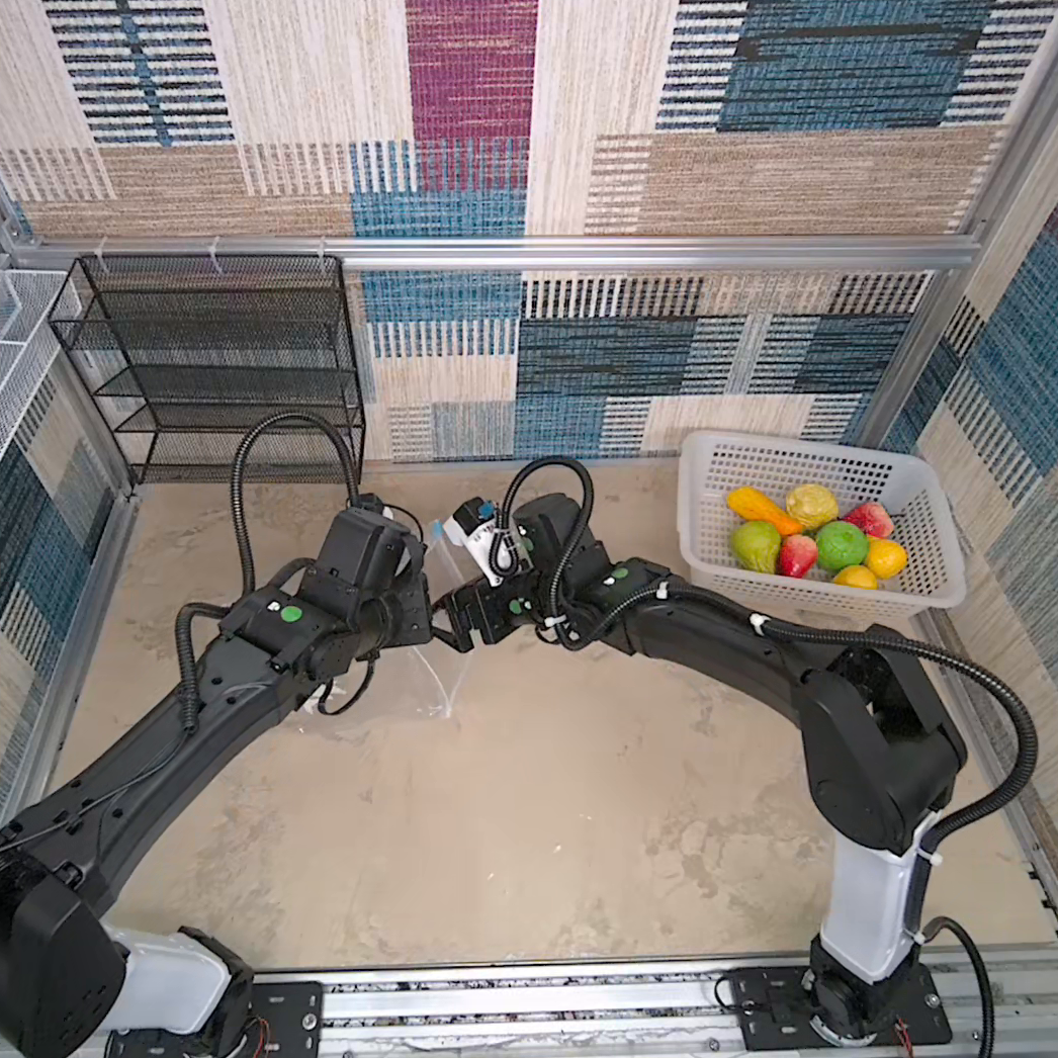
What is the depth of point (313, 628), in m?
0.55
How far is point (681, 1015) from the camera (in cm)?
76.9
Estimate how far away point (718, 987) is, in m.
0.75
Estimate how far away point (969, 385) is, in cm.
99.7
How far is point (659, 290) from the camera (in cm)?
103.8
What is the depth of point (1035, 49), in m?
0.81
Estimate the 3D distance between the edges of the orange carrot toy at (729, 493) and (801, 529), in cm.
11.1
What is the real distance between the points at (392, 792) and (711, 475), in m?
0.65
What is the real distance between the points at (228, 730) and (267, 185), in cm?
68.1
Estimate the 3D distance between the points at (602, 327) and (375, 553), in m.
0.63
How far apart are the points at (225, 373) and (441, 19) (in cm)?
55.4
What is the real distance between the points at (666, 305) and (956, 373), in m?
0.39
